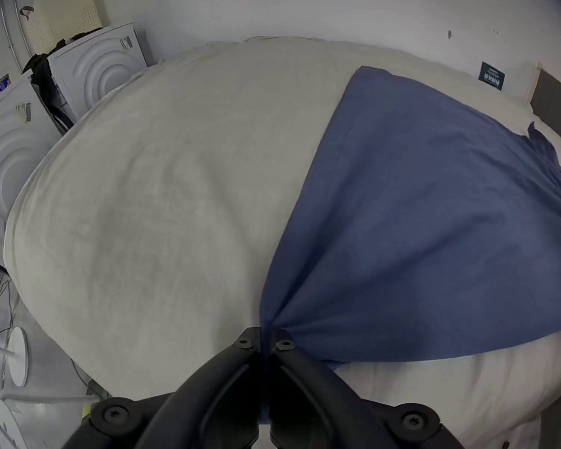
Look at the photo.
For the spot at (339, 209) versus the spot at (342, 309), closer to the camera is the spot at (342, 309).
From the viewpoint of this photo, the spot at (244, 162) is 18.4 centimeters away.
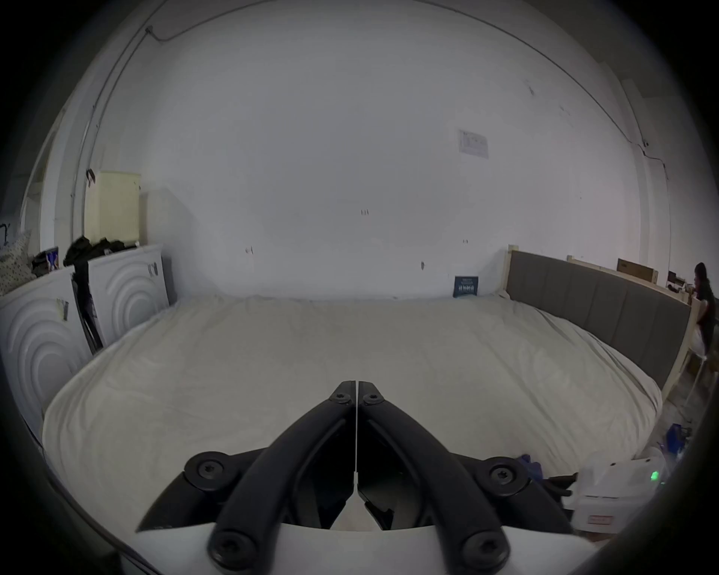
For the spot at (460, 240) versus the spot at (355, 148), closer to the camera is the spot at (355, 148).
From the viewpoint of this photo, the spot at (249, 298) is 103.3 centimeters away.
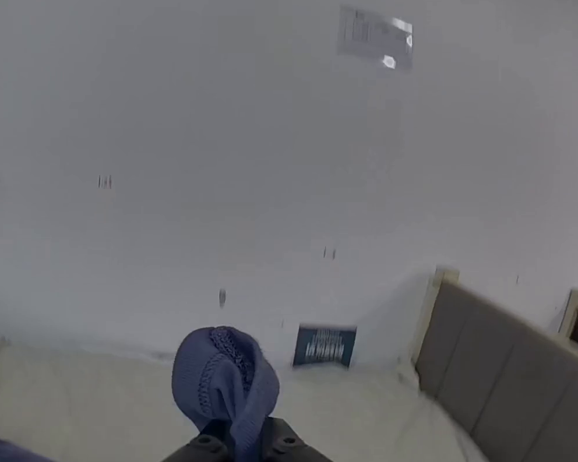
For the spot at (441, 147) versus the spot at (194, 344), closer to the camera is the spot at (194, 344).
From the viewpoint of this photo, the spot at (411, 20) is 85.5 centimeters away.
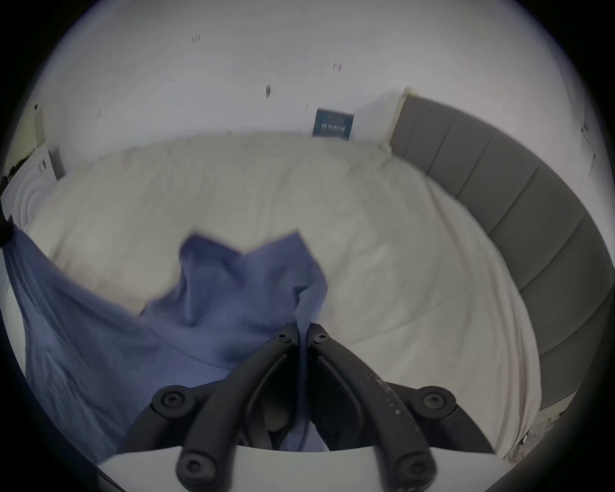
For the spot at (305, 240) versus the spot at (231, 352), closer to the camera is the spot at (231, 352).
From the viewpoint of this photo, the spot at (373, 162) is 53.4 centimeters away.
